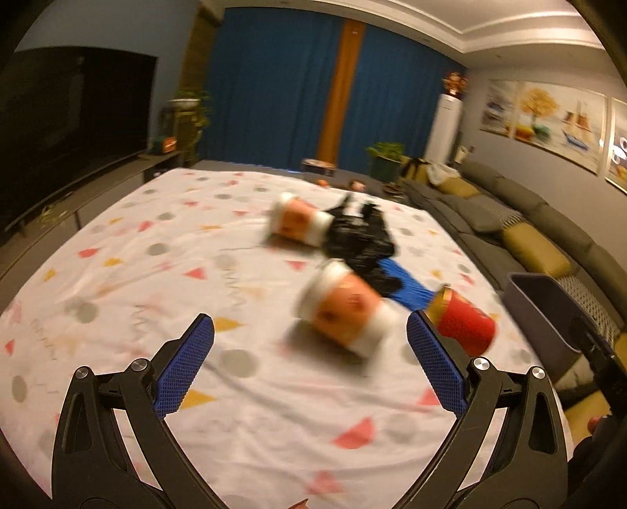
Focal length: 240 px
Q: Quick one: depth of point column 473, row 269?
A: 1.4 ft
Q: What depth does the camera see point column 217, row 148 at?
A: 9.6 ft
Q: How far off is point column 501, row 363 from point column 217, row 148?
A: 11.4 ft
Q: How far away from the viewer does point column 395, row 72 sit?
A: 8.0 ft
